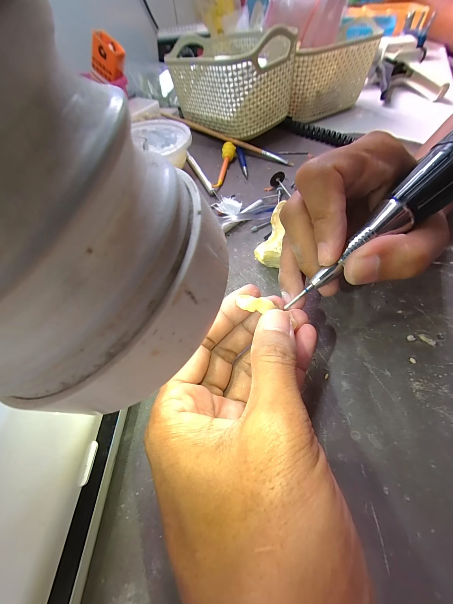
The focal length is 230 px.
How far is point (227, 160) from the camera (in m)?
0.280
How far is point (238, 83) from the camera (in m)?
0.273
